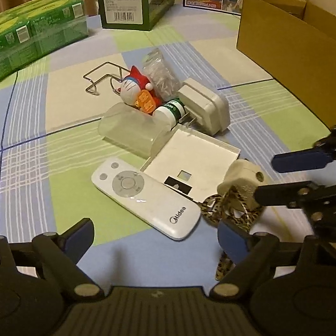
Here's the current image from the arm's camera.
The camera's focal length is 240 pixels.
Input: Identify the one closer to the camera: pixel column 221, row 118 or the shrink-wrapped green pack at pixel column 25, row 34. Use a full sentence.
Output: Of the two, pixel column 221, row 118 and the shrink-wrapped green pack at pixel column 25, row 34, the one nearest the camera is pixel column 221, row 118.
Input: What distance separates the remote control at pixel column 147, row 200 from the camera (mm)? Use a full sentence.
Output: In this image, the depth of the remote control at pixel column 147, row 200 is roughly 226 mm.
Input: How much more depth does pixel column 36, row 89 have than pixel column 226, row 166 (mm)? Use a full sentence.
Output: Relative to pixel column 226, row 166, pixel column 36, row 89 is further back by 87 mm.
